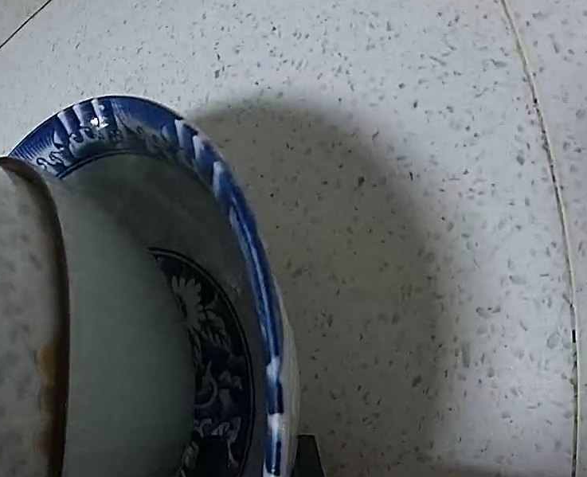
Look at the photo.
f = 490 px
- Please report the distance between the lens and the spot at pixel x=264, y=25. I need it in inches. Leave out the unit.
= 7.5
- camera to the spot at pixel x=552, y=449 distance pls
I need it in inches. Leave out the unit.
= 3.9
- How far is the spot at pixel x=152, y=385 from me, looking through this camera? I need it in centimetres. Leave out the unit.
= 10.9
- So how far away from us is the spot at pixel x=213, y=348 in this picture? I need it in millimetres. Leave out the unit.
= 126
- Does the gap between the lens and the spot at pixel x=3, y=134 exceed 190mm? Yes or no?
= Yes.
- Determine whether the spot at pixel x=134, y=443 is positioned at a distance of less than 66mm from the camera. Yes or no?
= No.
